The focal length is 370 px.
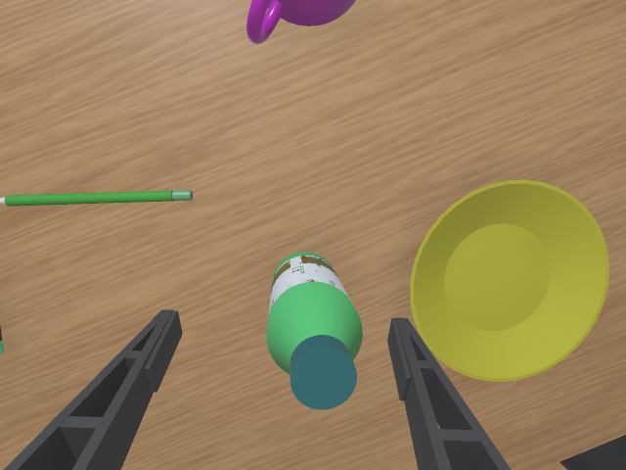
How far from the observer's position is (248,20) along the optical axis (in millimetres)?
220

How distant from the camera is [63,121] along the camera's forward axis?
27.6 cm

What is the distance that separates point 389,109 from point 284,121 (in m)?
0.086

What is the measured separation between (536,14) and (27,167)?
416mm

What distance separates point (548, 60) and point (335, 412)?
0.350 meters

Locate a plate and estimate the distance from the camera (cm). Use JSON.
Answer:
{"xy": [510, 280], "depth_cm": 32.0}

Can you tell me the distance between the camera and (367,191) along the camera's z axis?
30.3cm

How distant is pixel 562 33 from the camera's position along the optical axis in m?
0.296

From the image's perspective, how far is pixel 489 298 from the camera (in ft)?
1.055

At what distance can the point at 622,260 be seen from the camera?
33.1cm

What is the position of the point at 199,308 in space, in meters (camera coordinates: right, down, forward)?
(-0.096, 0.062, 0.306)

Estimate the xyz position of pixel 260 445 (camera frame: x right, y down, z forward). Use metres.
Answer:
(-0.047, 0.189, 0.330)

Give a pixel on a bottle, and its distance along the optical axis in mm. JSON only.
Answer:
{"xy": [313, 331], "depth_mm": 179}

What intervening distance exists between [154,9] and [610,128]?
381mm

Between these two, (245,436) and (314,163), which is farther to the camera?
(245,436)

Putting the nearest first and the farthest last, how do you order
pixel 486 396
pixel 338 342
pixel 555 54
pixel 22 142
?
pixel 338 342 → pixel 22 142 → pixel 555 54 → pixel 486 396

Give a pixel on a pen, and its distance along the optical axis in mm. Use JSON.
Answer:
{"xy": [97, 198], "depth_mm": 279}

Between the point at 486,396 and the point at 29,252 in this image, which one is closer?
the point at 29,252

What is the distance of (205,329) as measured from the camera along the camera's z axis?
31.0 centimetres

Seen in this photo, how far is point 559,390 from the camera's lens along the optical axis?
1.135 ft
